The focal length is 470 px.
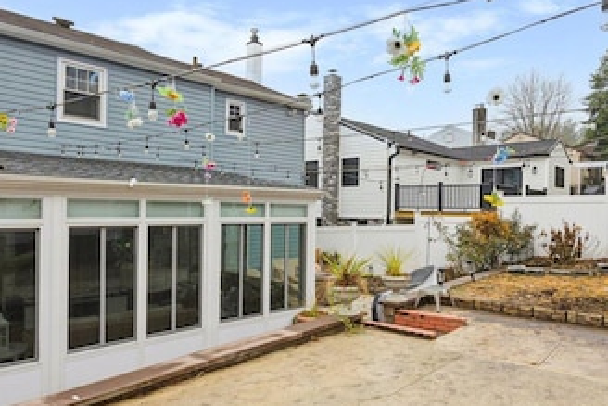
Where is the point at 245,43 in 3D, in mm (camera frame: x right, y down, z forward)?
(-1687, -4554, 13465)

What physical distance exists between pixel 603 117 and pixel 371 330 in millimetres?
23309

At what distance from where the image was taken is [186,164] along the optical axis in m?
11.1

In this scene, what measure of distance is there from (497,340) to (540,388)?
62.5 inches

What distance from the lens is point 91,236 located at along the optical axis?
5949 mm

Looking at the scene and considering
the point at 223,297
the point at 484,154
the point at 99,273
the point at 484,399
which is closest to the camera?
the point at 484,399

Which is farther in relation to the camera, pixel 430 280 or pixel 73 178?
pixel 430 280

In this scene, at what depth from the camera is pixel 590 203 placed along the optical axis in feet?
42.2

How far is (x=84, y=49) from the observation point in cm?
928

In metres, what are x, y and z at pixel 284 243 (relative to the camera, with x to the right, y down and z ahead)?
(-0.35, 0.73, 8.34)

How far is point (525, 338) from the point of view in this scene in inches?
237

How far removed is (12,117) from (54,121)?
0.70 meters

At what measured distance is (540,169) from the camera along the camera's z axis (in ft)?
64.4

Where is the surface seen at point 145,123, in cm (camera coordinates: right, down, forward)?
(-345, -172, 1015)

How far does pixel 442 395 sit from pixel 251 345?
2.11 meters

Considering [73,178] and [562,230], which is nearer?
[73,178]

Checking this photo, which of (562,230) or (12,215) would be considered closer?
(12,215)

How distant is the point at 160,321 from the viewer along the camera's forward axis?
261 inches

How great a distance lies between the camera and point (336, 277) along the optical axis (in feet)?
37.6

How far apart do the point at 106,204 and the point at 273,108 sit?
7708 mm

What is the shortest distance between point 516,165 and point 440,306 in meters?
13.5

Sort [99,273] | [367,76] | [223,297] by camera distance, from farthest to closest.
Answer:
[223,297] → [99,273] → [367,76]

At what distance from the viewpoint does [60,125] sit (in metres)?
8.98
